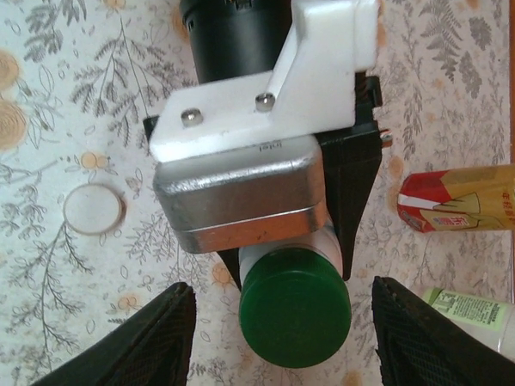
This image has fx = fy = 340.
Question: Seen from the camera, does the translucent white bottle cap @ x=92, y=209 appear closer or farther than the green cap @ x=295, y=309?
1) farther
2) closer
Answer: 1)

Question: Can you say whether the gripper must move left to come in line with the translucent white bottle cap @ x=92, y=209, which is not moving?
1) No
2) Yes
Answer: 2)

Question: Going by the photo, to move the green cap @ x=295, y=309 to where the translucent white bottle cap @ x=92, y=209 is, would you go right or left?
1) right
2) left
Answer: 2)

